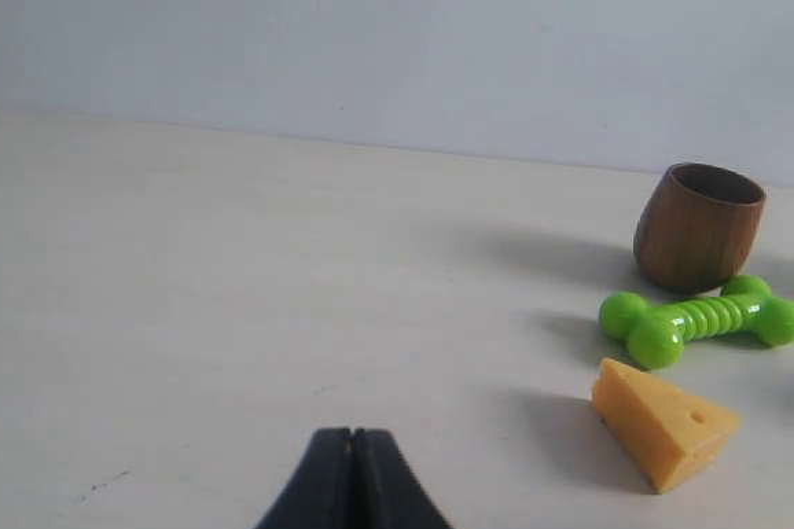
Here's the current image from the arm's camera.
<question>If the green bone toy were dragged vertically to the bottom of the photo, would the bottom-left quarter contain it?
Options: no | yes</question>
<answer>no</answer>
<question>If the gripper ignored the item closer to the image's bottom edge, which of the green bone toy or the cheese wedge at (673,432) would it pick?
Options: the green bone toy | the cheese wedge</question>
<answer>the green bone toy</answer>
